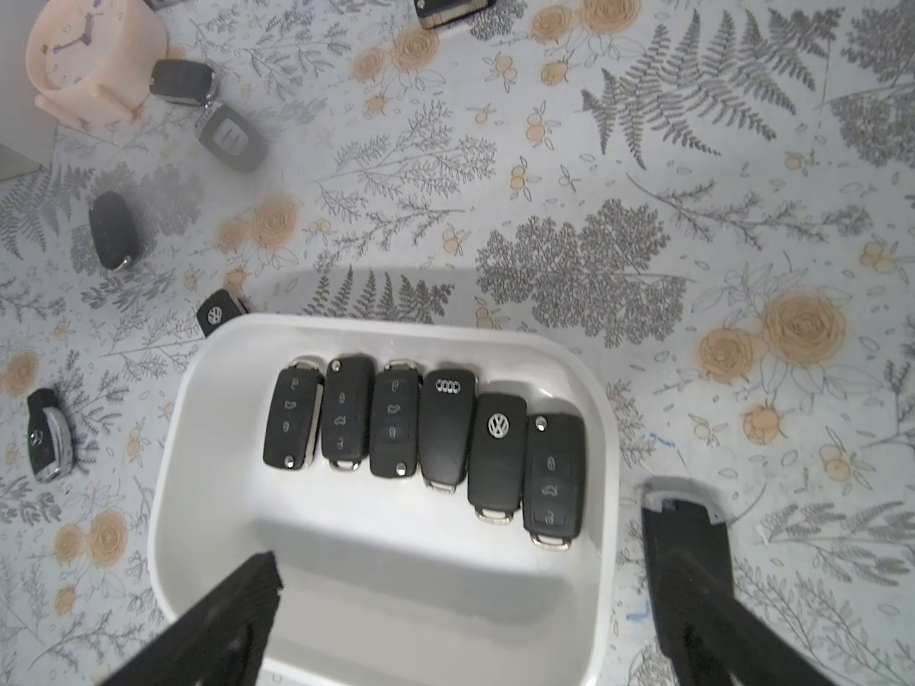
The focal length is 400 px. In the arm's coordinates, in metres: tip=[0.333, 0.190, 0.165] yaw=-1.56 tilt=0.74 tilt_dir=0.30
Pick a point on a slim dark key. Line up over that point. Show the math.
Slim dark key: at (556, 431)
Going straight down, the gripper lands at: (528, 507)
Error right in the image ≈ 0.017 m
Error up in the image ≈ 0.040 m
Image right, in the arm's axes = (cos(yaw), sin(yaw)) = (cos(-1.56), sin(-1.56)) = (0.011, -1.000)
Image up, in the arm's axes = (-sin(yaw), cos(yaw)) = (1.000, 0.011)
Move = error right × image right + error up × image up = 0.017 × (0.011, -1.000) + 0.040 × (1.000, 0.011) = (0.040, -0.017) m
New position = tip + move = (0.333, 0.190) + (0.040, -0.017) = (0.373, 0.173) m
Length of the move = √(0.040² + (-0.017)²) = 0.043 m
Already lined up (within 0.02 m)? 0.043 ≥ 0.02, so no
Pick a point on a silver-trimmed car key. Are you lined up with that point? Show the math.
Silver-trimmed car key: at (298, 391)
Going straight down, the gripper lands at: (528, 507)
Error right in the image ≈ -0.153 m
Error up in the image ≈ 0.065 m
Image right, in the arm's axes = (cos(yaw), sin(yaw)) = (cos(-1.56), sin(-1.56)) = (0.011, -1.000)
Image up, in the arm's axes = (-sin(yaw), cos(yaw)) = (1.000, 0.011)
Move = error right × image right + error up × image up = -0.153 × (0.011, -1.000) + 0.065 × (1.000, 0.011) = (0.063, 0.154) m
New position = tip + move = (0.333, 0.190) + (0.063, 0.154) = (0.396, 0.344) m
Length of the move = √(0.063² + 0.154²) = 0.166 m
Lined up (within 0.02 m)? 0.166 ≥ 0.02, so no
